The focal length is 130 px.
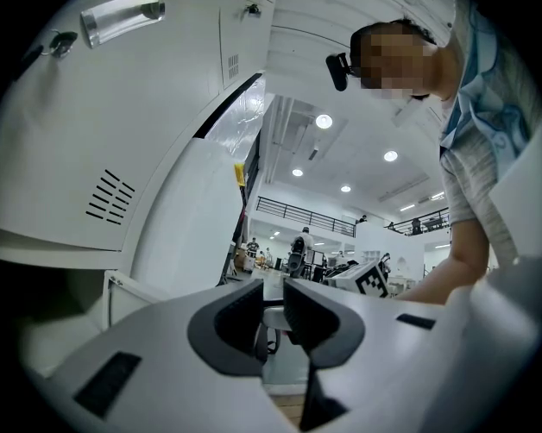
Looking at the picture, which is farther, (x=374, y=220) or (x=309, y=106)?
(x=374, y=220)

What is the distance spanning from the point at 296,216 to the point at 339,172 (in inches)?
112.70

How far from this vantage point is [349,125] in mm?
3173

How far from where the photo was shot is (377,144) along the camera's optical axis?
329.0cm

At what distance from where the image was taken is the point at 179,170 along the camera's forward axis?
30.0cm

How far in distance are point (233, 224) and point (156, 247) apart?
46.0 centimetres

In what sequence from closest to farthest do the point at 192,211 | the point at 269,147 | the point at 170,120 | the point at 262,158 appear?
1. the point at 170,120
2. the point at 192,211
3. the point at 269,147
4. the point at 262,158

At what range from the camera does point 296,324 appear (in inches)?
3.42

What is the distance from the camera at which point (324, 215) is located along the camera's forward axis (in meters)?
6.45

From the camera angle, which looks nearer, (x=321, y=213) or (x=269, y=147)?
(x=269, y=147)

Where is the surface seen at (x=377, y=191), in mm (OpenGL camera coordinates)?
(5155, 1252, -5190)

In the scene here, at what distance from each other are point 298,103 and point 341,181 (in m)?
3.88

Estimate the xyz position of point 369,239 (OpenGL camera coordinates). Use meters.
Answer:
(5.134, -1.184, -5.734)

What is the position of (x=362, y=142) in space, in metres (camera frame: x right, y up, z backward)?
(3.065, 2.514, -3.515)

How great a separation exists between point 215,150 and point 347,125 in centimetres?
465.7

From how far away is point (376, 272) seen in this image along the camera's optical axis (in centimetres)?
15.2

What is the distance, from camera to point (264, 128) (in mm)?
3923

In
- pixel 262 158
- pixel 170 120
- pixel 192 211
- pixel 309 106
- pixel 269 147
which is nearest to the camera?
pixel 170 120

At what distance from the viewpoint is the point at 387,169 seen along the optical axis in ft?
13.01

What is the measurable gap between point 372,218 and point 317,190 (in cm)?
376.7

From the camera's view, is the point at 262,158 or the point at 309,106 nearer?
the point at 309,106

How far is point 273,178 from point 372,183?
4.83 meters

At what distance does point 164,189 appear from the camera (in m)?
0.28
